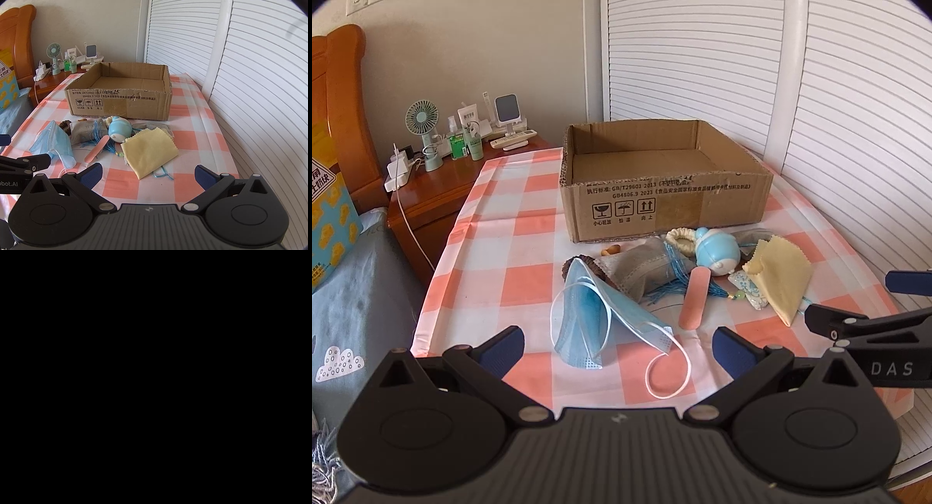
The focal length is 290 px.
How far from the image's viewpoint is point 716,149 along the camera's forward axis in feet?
1.45

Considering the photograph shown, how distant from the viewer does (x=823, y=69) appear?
12.52 inches

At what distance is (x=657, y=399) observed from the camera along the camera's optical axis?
19.6 centimetres

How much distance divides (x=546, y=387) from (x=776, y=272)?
0.766ft

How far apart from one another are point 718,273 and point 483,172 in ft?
1.52

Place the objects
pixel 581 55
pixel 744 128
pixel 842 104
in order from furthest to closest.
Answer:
1. pixel 581 55
2. pixel 744 128
3. pixel 842 104

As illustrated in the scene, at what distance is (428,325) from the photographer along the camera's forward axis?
0.24 metres

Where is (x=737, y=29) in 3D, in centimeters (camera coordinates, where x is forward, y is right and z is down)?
(44.0, 25.7, -49.5)

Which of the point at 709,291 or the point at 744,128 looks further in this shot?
the point at 744,128

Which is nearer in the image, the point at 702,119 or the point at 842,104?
the point at 842,104

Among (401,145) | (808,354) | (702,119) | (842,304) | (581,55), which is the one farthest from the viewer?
(581,55)

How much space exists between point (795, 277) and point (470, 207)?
44.1 cm

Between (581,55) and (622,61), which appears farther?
(581,55)

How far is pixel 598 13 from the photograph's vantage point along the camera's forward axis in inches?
30.16

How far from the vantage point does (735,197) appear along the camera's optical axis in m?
0.31

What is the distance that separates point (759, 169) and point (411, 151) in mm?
905

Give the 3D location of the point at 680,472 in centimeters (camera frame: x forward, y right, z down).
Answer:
(4.0, 1.1, 3.8)

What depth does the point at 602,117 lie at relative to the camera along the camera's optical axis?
3.488 ft

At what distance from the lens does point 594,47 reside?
85.8 centimetres

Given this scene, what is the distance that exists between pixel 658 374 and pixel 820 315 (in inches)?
5.04

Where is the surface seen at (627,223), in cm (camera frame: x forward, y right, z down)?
(31.7, 1.0, -3.8)

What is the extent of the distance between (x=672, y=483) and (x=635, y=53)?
0.99 metres

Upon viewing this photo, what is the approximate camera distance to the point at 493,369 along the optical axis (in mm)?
99
